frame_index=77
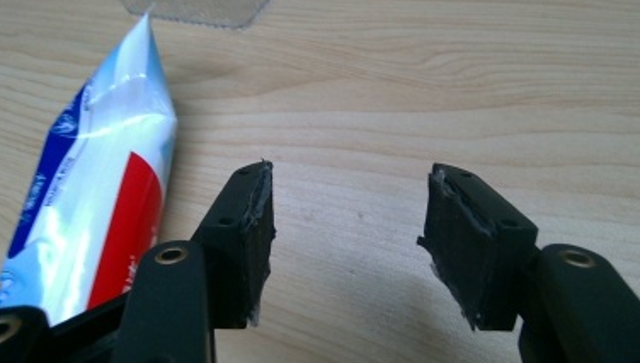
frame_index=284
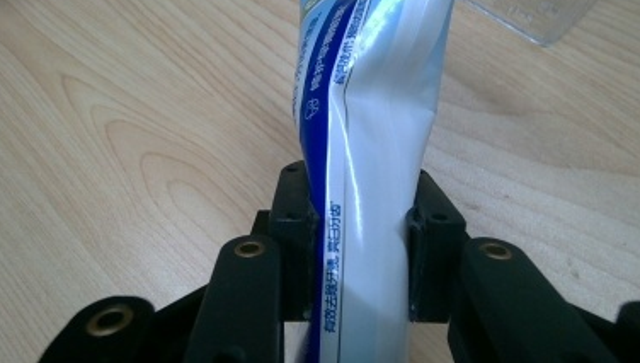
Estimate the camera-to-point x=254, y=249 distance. Approximately 7.5 cm.
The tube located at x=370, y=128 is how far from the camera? Approximately 8.3 cm.
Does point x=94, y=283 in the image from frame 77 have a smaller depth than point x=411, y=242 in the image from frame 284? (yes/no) No.
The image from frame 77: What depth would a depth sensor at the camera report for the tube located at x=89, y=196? Approximately 12.9 cm.
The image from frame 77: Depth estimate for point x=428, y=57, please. Approximately 18.4 cm.
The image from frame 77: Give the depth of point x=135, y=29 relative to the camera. Approximately 16.0 cm.
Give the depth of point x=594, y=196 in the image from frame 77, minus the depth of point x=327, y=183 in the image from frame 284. 5.0 cm.
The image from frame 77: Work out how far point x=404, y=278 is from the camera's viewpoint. Approximately 12.8 cm.
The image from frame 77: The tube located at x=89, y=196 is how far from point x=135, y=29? Approximately 7.8 cm.
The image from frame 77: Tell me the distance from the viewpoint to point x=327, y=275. Approximately 13.3 cm.
